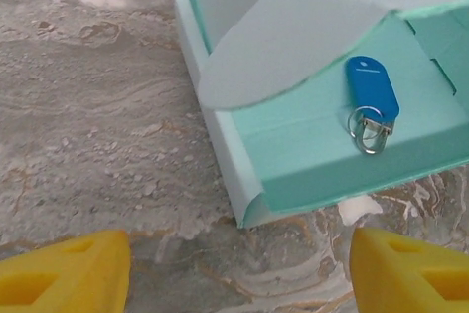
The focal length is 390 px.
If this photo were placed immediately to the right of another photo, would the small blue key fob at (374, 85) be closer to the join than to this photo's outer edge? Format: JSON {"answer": "no"}
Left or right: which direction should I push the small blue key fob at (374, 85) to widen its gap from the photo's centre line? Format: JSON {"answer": "right"}
